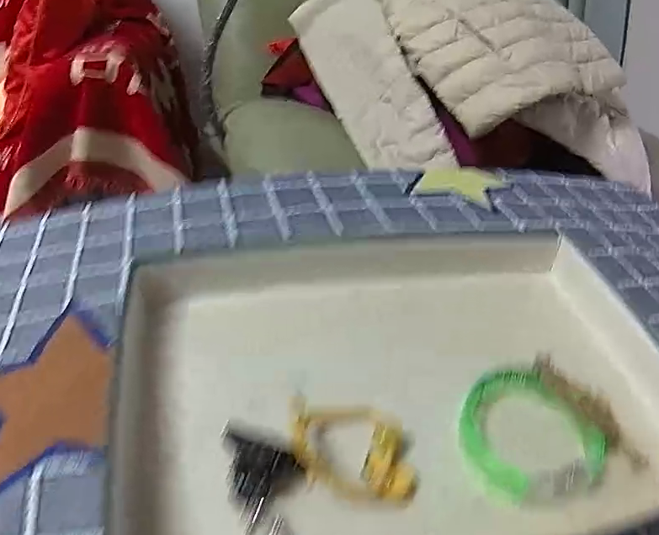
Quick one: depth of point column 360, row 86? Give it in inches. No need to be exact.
29

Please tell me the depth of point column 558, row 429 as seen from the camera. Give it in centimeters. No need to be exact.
24

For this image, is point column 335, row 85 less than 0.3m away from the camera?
No.

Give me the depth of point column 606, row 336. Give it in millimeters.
302

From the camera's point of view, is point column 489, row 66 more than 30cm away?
Yes.

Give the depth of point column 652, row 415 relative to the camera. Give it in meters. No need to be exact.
0.25

